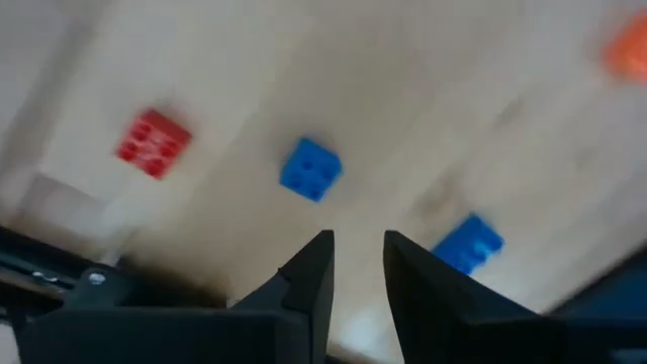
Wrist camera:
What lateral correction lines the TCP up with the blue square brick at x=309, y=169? 2.2 centimetres to the left
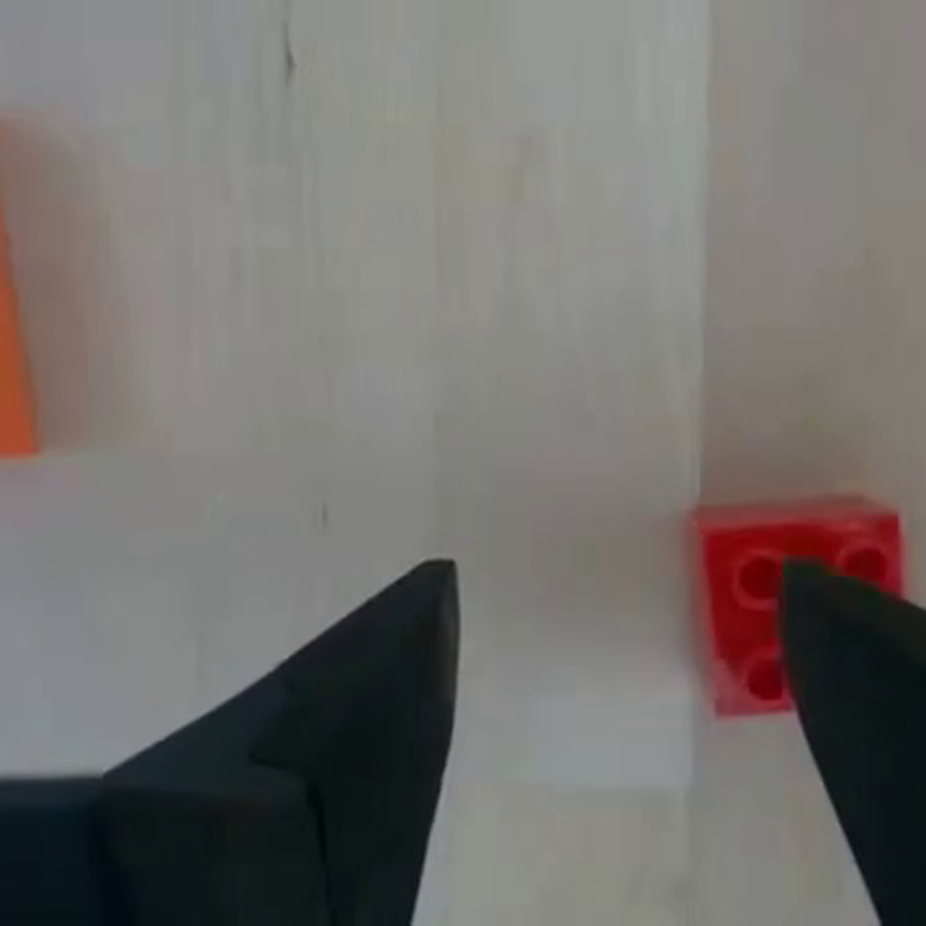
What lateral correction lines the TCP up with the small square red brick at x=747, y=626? 2.3 centimetres to the right
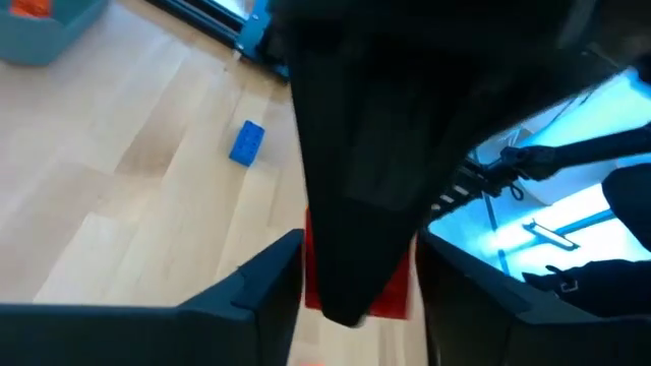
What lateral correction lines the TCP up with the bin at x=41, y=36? 31.1 centimetres to the left
